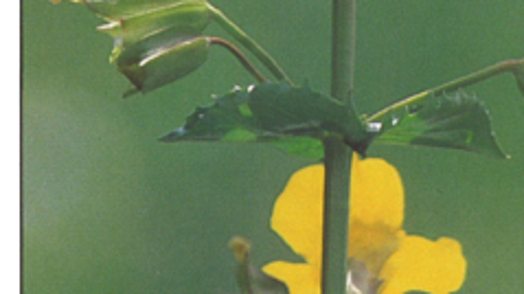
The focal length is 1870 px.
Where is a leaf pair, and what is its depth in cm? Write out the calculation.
Pixel: (338, 119)
Opposite edges: (172, 132), (487, 123)
Apparent span = √((487 − 172)² + (132 − 123)²) = 315 px
Physical span ≈ 4.7 cm
Depth = focal length × physical span ÷ apparent span = 1870 × 4.7 ÷ 315 = 27.9 cm
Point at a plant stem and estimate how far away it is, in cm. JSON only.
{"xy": [336, 170], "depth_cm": 28.4}
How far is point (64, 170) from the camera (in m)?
0.362
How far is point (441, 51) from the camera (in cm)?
39.4
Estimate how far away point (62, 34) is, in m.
0.359
